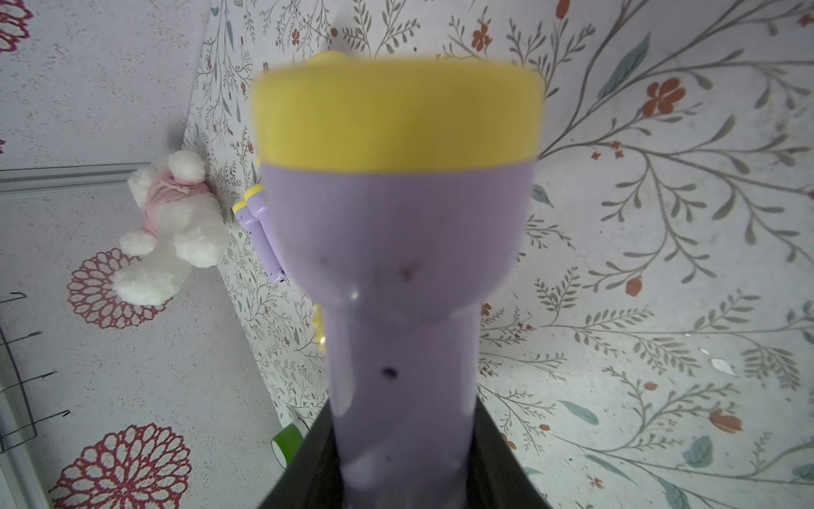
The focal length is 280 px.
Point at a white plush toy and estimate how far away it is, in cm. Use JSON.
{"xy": [182, 241], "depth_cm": 44.1}
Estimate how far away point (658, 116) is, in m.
0.143
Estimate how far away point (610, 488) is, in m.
0.208
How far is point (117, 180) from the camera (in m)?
0.667
